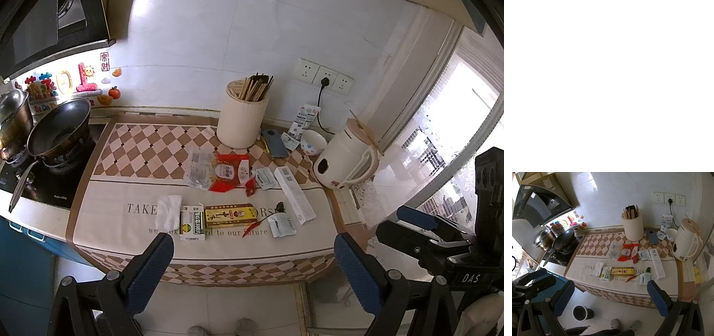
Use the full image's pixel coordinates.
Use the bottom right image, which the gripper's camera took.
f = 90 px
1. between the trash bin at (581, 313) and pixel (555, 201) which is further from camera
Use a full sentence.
Comparing how far the trash bin at (581, 313) and pixel (555, 201) are from the camera, the farther is the trash bin at (581, 313).
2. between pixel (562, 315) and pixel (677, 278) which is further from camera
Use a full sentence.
Comparing how far pixel (562, 315) and pixel (677, 278) are from the camera, the farther is pixel (562, 315).
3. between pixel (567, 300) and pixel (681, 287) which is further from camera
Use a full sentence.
Comparing how far pixel (567, 300) and pixel (681, 287) are from the camera, the farther is pixel (681, 287).
